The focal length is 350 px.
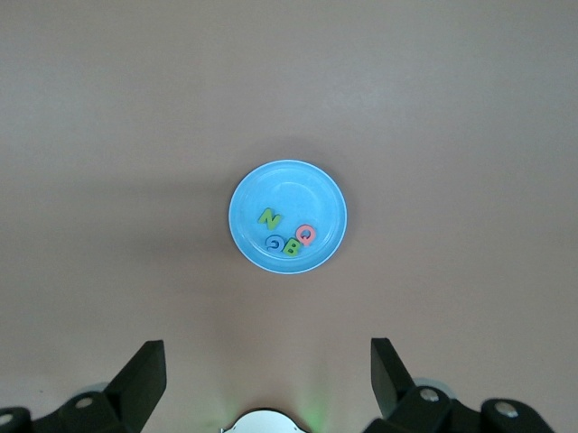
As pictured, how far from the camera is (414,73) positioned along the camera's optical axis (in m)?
0.55

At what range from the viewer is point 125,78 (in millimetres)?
561

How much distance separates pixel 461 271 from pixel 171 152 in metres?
0.56

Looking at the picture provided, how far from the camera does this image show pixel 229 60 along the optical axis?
552 millimetres

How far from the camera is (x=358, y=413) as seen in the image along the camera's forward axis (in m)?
0.71

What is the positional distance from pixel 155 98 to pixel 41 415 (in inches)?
27.58

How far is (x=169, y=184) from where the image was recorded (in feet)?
1.97

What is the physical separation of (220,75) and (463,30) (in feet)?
1.26

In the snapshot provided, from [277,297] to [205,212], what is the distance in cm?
20.4

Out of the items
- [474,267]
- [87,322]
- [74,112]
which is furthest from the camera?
[87,322]

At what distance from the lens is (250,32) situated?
541mm

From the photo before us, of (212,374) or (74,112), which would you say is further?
(212,374)

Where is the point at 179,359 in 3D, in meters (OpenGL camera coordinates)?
(-0.221, -0.280, -0.687)

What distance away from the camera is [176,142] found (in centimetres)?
58.4

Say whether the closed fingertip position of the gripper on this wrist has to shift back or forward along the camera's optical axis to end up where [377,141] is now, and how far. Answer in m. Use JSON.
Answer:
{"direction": "forward", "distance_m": 0.414}

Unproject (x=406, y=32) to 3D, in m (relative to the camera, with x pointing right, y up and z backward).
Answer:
(0.180, 0.289, -0.537)

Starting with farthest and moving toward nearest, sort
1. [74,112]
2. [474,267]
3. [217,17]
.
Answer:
[474,267] > [74,112] > [217,17]

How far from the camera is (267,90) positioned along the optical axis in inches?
22.12

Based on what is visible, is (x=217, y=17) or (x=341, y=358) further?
(x=341, y=358)

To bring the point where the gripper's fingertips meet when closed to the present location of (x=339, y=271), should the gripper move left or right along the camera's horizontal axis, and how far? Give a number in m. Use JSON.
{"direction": "right", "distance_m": 0.098}

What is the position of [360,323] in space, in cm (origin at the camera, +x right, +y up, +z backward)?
(13.2, -20.0, -66.0)

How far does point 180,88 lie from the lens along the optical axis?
56.3 cm

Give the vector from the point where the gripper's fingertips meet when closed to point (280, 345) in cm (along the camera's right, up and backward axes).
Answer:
(-0.9, -18.9, -51.2)

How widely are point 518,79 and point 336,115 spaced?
29.4 centimetres

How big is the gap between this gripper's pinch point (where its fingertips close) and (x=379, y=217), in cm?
47.9

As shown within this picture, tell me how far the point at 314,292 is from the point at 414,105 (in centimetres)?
36.6
